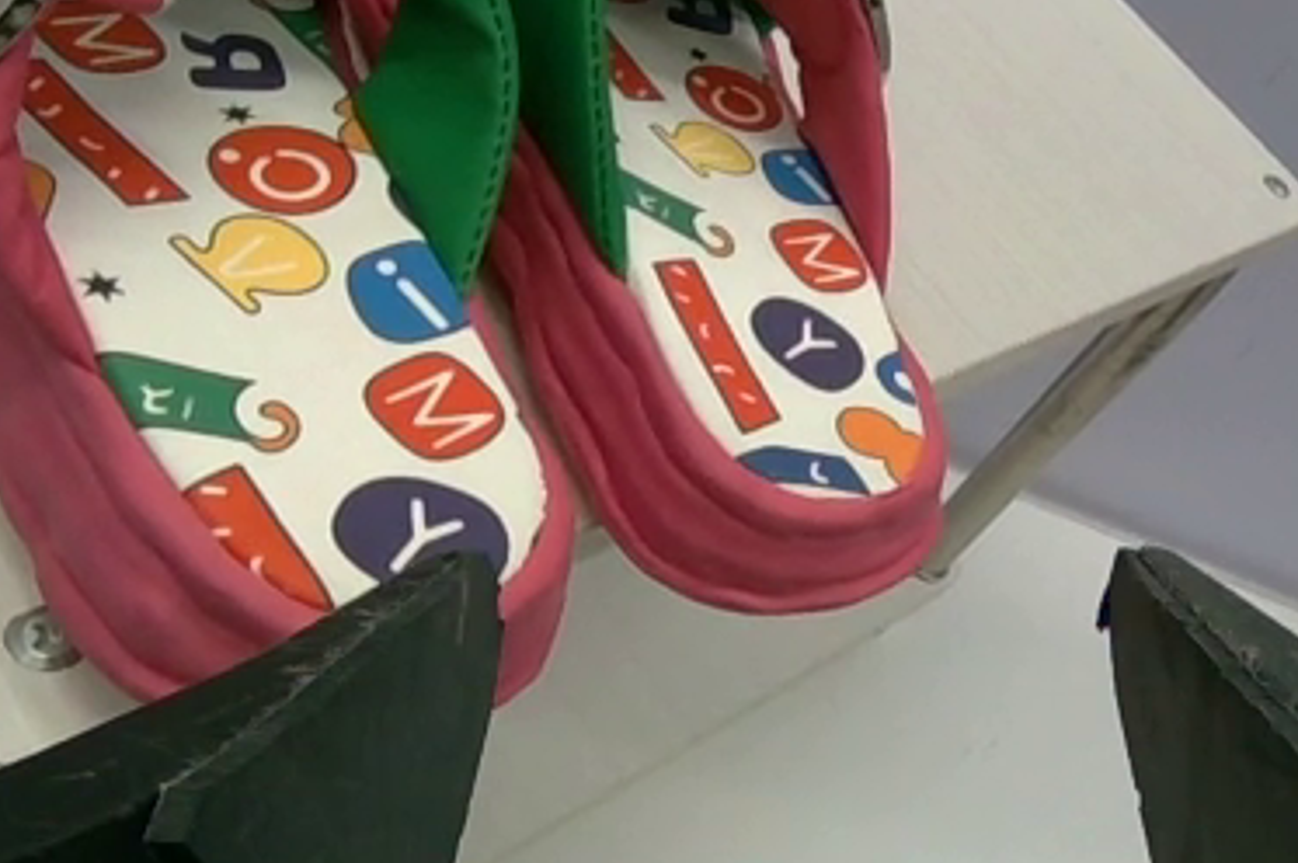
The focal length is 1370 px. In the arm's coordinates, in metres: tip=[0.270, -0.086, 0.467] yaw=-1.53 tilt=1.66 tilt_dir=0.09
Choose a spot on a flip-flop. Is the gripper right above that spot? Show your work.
Flip-flop: at (175, 259)
Where the gripper would land: (597, 827)
Gap right in the picture ≈ -0.083 m
Gap up in the picture ≈ 0.081 m
Picture right, in the arm's axes = (cos(yaw), sin(yaw)) = (cos(-1.53), sin(-1.53)) = (0.041, -0.999)
Picture up, in the arm's axes = (-sin(yaw), cos(yaw)) = (0.999, 0.041)
Move = gap right × picture right + gap up × picture up = -0.083 × (0.041, -0.999) + 0.081 × (0.999, 0.041) = (0.078, 0.086) m
New position = tip + move = (0.270, -0.086) + (0.078, 0.086) = (0.348, 0.000) m
Distance to move = √(0.078² + 0.086²) = 0.116 m
Lined up (within 0.02 m)? 0.116 ≥ 0.02, so no
